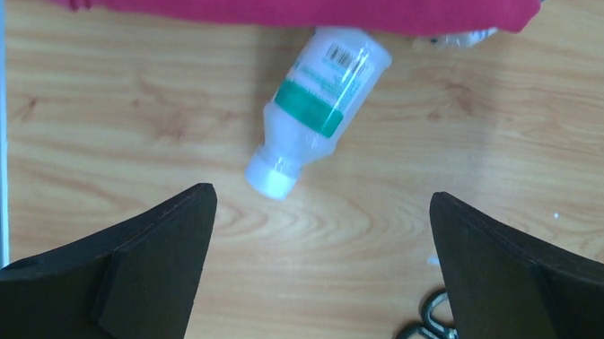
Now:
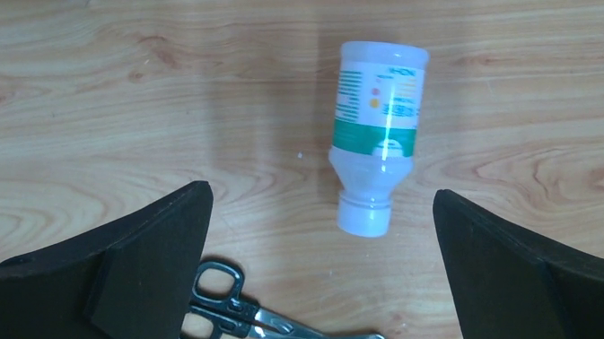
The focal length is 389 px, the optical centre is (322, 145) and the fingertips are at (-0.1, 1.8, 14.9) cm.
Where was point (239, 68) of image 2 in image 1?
[525, 127]
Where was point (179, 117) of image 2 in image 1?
[460, 159]
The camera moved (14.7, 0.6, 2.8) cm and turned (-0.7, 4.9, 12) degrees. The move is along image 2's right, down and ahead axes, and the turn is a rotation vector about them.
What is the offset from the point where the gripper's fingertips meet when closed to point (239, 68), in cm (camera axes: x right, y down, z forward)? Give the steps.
In image 1: (525, 127)
Lens distortion: small
Corrected for the turn = (525, 127) rotated by (0.7, -4.9, -12) degrees = (477, 86)
Shift in x = 477 - 239 = 238 px
Pixels from centre = 477 - 322 = 155 px
Depth = (focal length * move right - pixels from centre * move ahead) / shift = (389 * 14.7 - 155 * 2.8) / 238 = (5718.3 - 434) / 238 = 5284.3 / 238 = 22.2 cm
Right of the camera = (x - centre x) * depth / focal length = (239 - 322) * 22.2 / 389 = -4.7 cm
Down from the camera = (y - centre y) * depth / focal length = (68 - 145) * 22.2 / 389 = -4.4 cm
Offset = (right, down, depth) - fingertips = (-4.7, -4.4, 22.2) - (-0.1, 1.8, 14.9) = (-4.6, -6.2, 7.3) cm
Is that point where the fingertips would close? no
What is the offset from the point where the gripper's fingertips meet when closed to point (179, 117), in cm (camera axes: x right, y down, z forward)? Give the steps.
In image 1: (460, 159)
Lens distortion: small
Corrected for the turn = (460, 159) rotated by (0.7, -4.9, -12) degrees = (423, 129)
Shift in x = 423 - 179 = 244 px
Pixels from centre = 423 - 322 = 101 px
Depth = (focal length * move right - pixels from centre * move ahead) / shift = (389 * 14.7 - 101 * 2.8) / 244 = (5718.3 - 282.8) / 244 = 5435.5 / 244 = 22.3 cm
Right of the camera = (x - centre x) * depth / focal length = (179 - 322) * 22.3 / 389 = -8.2 cm
Down from the camera = (y - centre y) * depth / focal length = (117 - 145) * 22.3 / 389 = -1.6 cm
Offset = (right, down, depth) - fingertips = (-8.2, -1.6, 22.3) - (-0.1, 1.8, 14.9) = (-8.1, -3.4, 7.4) cm
Is that point where the fingertips would close? no
